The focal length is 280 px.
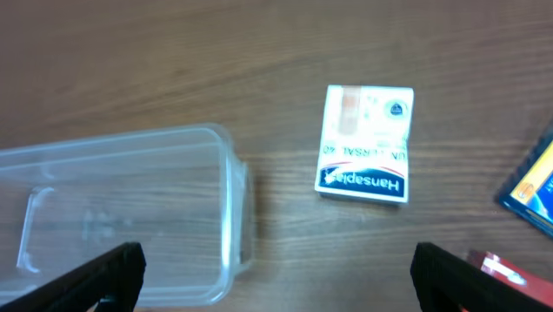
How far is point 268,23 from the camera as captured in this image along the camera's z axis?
1.183 ft

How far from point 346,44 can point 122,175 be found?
0.315 m

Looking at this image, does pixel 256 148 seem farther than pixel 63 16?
No

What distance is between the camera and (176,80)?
36.6 cm

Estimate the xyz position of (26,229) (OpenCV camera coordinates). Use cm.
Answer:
(-31.8, 9.4, 35.3)

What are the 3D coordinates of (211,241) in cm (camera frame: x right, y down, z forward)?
(-6.9, 9.2, 30.2)

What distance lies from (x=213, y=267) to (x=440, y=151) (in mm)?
259

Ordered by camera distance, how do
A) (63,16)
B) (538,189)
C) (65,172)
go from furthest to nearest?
1. (63,16)
2. (65,172)
3. (538,189)

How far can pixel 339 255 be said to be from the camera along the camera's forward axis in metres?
0.274

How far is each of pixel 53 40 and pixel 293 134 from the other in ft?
1.374

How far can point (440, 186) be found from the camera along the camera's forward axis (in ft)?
0.891

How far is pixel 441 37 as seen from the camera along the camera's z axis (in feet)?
1.015

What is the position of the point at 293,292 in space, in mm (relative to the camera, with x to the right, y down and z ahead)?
(16, 132, 274)

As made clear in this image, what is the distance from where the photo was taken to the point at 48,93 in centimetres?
40.7

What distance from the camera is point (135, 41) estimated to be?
39.9 centimetres

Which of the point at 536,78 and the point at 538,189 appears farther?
the point at 536,78

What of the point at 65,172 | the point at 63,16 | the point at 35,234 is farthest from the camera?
the point at 63,16

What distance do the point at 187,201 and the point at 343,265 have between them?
18.0 cm

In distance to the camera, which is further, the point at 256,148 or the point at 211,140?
the point at 256,148

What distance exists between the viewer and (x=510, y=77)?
0.932 ft

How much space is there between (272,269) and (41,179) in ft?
1.002

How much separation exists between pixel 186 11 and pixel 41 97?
249 millimetres

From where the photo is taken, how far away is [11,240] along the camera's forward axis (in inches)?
13.92
